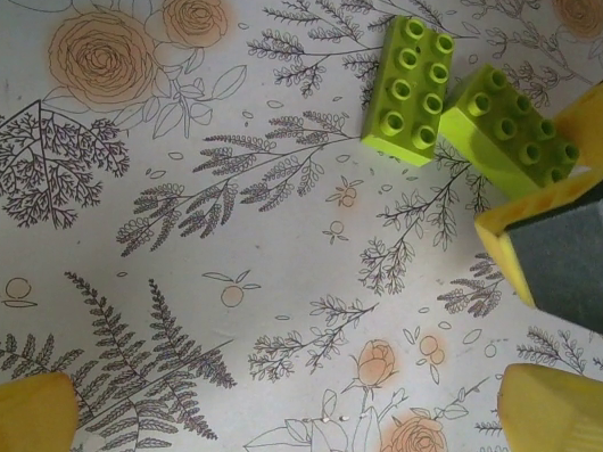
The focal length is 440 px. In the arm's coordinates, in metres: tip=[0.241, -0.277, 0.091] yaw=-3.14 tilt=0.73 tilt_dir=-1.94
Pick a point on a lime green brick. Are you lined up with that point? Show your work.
Lime green brick: at (409, 91)
Spot straight below the gripper: (224, 365)
Gap right in the picture ≈ 0.075 m
Gap up in the picture ≈ 0.112 m
Picture right, in the arm's axes = (cos(yaw), sin(yaw)) = (cos(-3.14), sin(-3.14)) = (-1.000, -0.002)
Picture up, in the arm's axes = (-sin(yaw), cos(yaw)) = (0.002, -1.000)
Move = gap right × picture right + gap up × picture up = 0.075 × (-1.000, -0.002) + 0.112 × (0.002, -1.000) = (-0.075, -0.112) m
Goal = tip + move = (0.241, -0.277) + (-0.075, -0.112) = (0.166, -0.389) m
Length of the move = √((-0.075)² + (-0.112)²) = 0.135 m
Lined up (within 0.02 m)? 0.135 ≥ 0.02, so no
